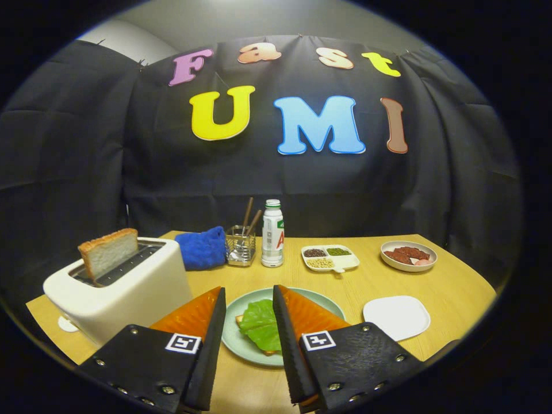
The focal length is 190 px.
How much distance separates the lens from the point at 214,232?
1.734ft

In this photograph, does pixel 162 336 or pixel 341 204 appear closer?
pixel 162 336

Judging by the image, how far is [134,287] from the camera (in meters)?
0.136

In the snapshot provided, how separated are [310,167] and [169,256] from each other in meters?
0.590

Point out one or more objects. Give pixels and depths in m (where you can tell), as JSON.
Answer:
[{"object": "small white tray", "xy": [396, 316]}, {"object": "white toaster", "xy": [129, 287], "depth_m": 0.130}, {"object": "leafy greens", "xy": [259, 326], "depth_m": 0.226}, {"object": "white bottle", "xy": [273, 233], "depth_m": 0.465}, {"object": "wooden table", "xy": [451, 287]}, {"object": "pale green plate", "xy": [236, 342], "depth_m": 0.201}]

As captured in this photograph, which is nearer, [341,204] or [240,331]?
[240,331]

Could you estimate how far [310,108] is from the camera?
639mm

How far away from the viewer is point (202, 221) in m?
0.738

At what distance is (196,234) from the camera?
521 millimetres

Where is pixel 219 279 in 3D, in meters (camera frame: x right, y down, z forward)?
(-0.133, 0.201, 0.411)

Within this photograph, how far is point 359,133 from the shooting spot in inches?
25.13

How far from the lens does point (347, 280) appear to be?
0.405 metres

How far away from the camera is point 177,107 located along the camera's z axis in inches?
25.92

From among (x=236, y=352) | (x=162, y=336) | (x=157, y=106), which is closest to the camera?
(x=162, y=336)

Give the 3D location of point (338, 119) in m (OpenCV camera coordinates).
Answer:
(0.255, -0.389, 0.633)

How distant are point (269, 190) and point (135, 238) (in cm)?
53.3

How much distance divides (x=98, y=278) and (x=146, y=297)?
68mm

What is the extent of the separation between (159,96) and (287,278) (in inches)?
41.32
